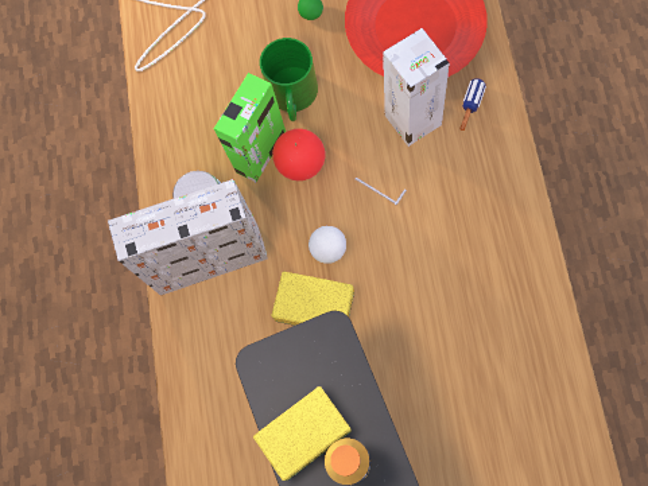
Input: depth of the box at (189, 238)
Give it in feet. A rough figure will do.
Output: Depth: 4 feet.
Input: Estimate how far the box at (189, 238) lies from the sponge at (302, 434) in the physical scene. Give it in feet. A rough figure will do.
Output: Around 1 foot, point to point.
Input: Determine the distance from the point at (310, 104) to the point at (39, 318). Give it in feet. A rough figure will do.
Output: Straight line: 3 feet.
Input: Is the point at (379, 11) nearer to the point the photo was taken from than the point at (303, 338)? True or false?
Output: False
Input: Estimate the distance that separates the point at (257, 462) and the screwdriver at (472, 98). Give it in feet. A rough figure will do.
Output: They're about 2 feet apart.
Input: Estimate depth: the point at (19, 164). Give it in feet. A rough figure will do.
Output: 7 feet.
Input: Need the closer of the sponge at (302, 434) and the screwdriver at (472, 98) to the camera.
Output: That would be the sponge.
Input: Estimate the distance between the camera and the point at (429, 125). Give it in feet. A rough figure will do.
Output: Looks like 4 feet.
